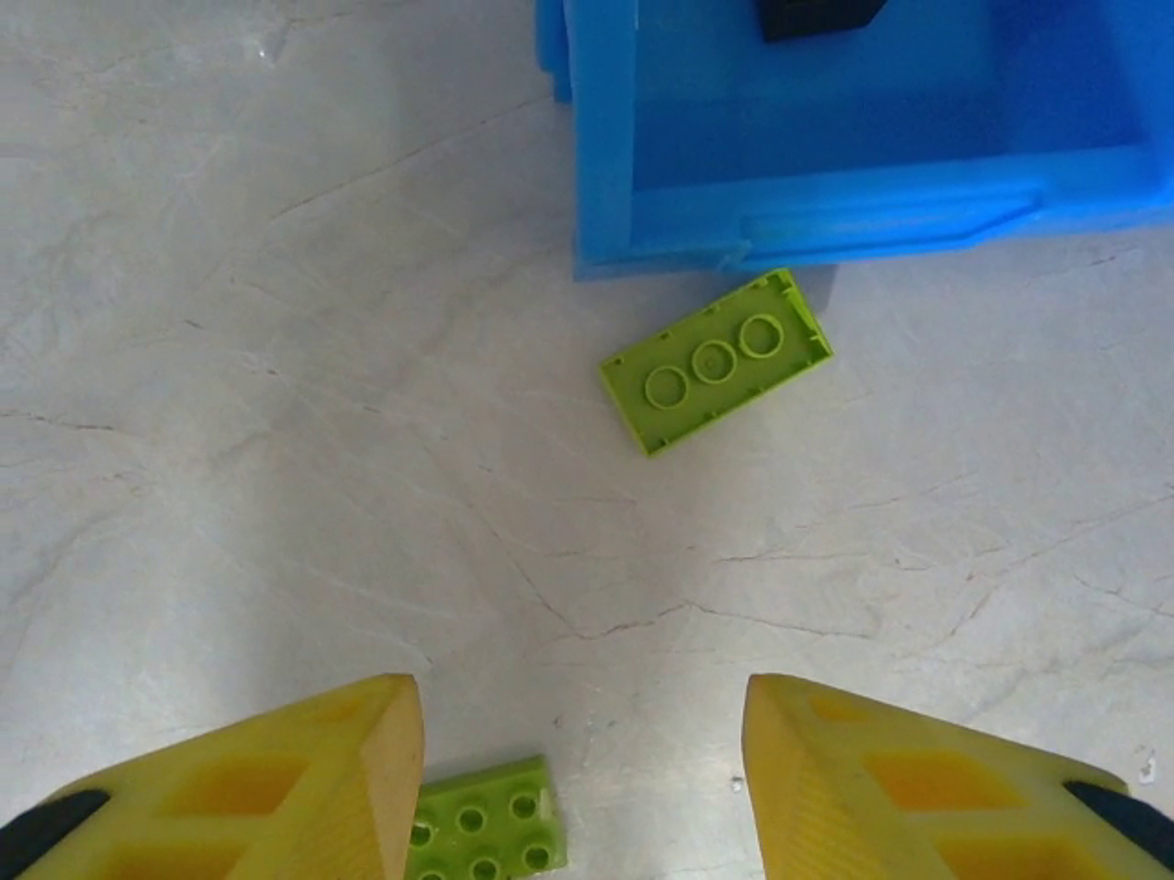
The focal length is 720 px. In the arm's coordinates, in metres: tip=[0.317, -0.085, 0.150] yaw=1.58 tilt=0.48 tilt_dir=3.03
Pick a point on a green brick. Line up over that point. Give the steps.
Green brick: at (723, 356)
Spot straight below the gripper: (553, 565)
Error right in the image ≈ 0.051 m
Error up in the image ≈ 0.064 m
Image right, in the arm's axes = (cos(yaw), sin(yaw)) = (cos(1.58), sin(1.58)) = (-0.009, 1.000)
Image up, in the arm's axes = (-sin(yaw), cos(yaw)) = (-1.000, -0.009)
Move = error right · image right + error up · image up = 0.051 · (-0.009, 1.000) + 0.064 · (-1.000, -0.009) = (-0.064, 0.050) m
Goal = tip + move = (0.317, -0.085) + (-0.064, 0.050) = (0.253, -0.035) m
Length of the move = √((-0.064)² + 0.050²) = 0.081 m
Already lined up (within 0.02 m)? 0.081 ≥ 0.02, so no
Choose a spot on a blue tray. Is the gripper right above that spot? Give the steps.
Blue tray: at (956, 123)
Spot straight below the gripper: (553, 565)
Error right in the image ≈ 0.126 m
Error up in the image ≈ 0.137 m
Image right, in the arm's axes = (cos(yaw), sin(yaw)) = (cos(1.58), sin(1.58)) = (-0.009, 1.000)
Image up, in the arm's axes = (-sin(yaw), cos(yaw)) = (-1.000, -0.009)
Move = error right · image right + error up · image up = 0.126 · (-0.009, 1.000) + 0.137 · (-1.000, -0.009) = (-0.138, 0.125) m
Goal = tip + move = (0.317, -0.085) + (-0.138, 0.125) = (0.179, 0.040) m
Length of the move = √((-0.138)² + 0.125²) = 0.186 m
Lined up (within 0.02 m)? 0.186 ≥ 0.02, so no
